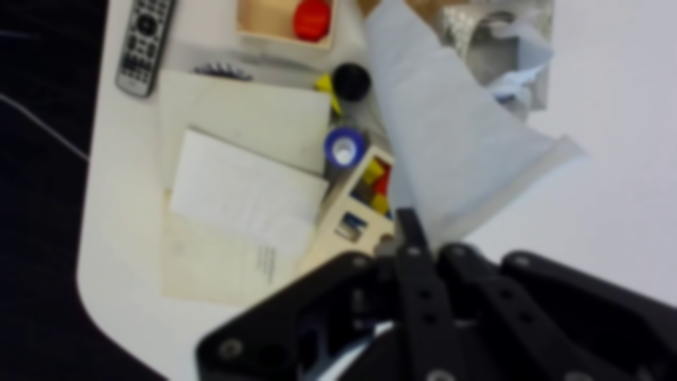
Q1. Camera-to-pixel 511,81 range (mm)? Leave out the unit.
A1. 393

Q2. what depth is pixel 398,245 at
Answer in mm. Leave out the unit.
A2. 149

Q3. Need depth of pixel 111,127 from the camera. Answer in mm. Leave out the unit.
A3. 614

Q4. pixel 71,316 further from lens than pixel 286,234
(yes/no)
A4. Yes.

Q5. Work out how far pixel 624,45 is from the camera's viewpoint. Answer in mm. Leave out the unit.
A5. 573

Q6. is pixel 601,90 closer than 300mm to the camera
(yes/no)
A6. No.

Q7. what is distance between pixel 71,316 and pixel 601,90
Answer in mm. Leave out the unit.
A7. 1887

